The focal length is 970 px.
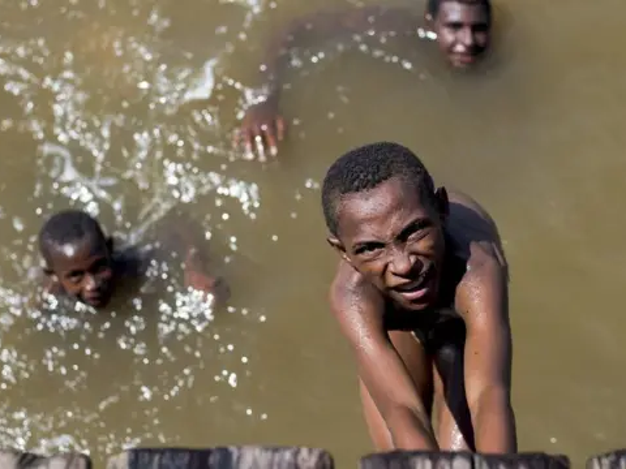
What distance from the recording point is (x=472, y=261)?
103 inches

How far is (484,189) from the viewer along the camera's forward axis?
181 inches

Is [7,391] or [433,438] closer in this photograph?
[433,438]

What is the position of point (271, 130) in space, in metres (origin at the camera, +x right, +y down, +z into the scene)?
(-0.20, -0.50, 4.70)

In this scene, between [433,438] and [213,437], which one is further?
[213,437]

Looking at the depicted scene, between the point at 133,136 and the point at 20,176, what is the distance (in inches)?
23.1

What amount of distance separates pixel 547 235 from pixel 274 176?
4.31 feet

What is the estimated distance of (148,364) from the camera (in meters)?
4.43

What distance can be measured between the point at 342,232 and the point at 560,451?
2295 mm

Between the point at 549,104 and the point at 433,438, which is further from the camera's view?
the point at 549,104

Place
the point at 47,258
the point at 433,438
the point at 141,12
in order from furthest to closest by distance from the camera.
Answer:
1. the point at 141,12
2. the point at 47,258
3. the point at 433,438

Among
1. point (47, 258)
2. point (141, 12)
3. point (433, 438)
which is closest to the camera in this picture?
point (433, 438)

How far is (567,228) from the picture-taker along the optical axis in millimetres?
4524

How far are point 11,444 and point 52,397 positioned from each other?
0.27 metres

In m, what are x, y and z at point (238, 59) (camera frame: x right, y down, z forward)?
(-0.38, -0.89, 4.94)

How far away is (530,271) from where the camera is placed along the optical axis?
14.7 ft

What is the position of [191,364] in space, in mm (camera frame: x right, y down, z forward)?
(-556, 591, 4427)

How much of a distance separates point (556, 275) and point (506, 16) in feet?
4.51

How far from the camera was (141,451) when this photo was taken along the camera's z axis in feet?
4.89

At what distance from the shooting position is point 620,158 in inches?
181

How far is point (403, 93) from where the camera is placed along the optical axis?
15.8ft

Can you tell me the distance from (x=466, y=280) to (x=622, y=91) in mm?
2535

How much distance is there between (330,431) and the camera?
168 inches
